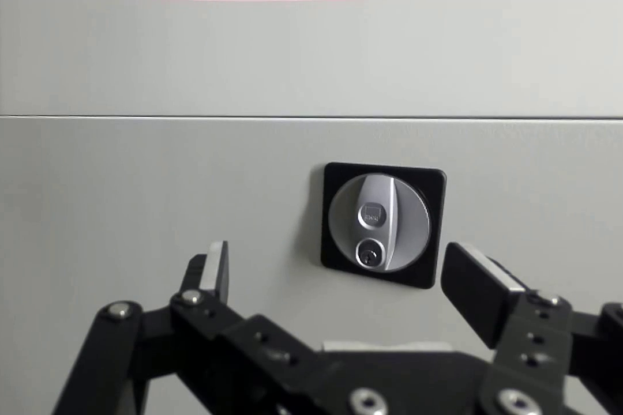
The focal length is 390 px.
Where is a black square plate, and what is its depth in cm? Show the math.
Location: (424, 274)
Edge pixels: (322, 221), (440, 229)
Size in the image = √((440 - 322)² + (229 - 221)²) = 118 px
True size ≈ 8.7 cm
Depth = focal length · true size / size in the image = 390 · 8.7 / 118 = 28.8 cm
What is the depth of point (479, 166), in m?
0.263
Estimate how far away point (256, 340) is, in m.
0.089
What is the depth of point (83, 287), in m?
0.528
